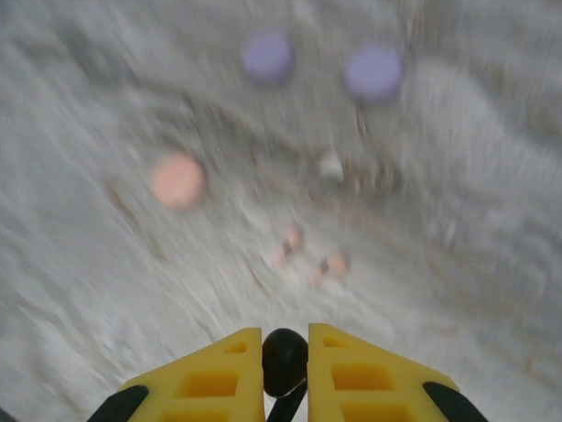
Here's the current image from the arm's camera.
The pinkish-orange disc at 178,180 is how far from the camera?
[1] 62.4 centimeters
[2] 31.1 centimeters
-> [2]
The point at 368,195 is how far from the camera?
[1] 64.9 centimeters
[2] 97.7 centimeters
[3] 28.6 centimeters
[4] 43.1 centimeters
-> [3]
The lilac disc at 266,56 is how far from the camera?
[1] 33.1 centimeters
[2] 61.7 centimeters
-> [1]
The point at 502,331 is how far from the camera?
[1] 23.5 centimeters
[2] 15.0 centimeters
[3] 6.2 centimeters
[4] 9.6 centimeters
-> [1]
The point at 253,52 is how far from the camera?
[1] 21.4 centimeters
[2] 33.7 centimeters
-> [2]
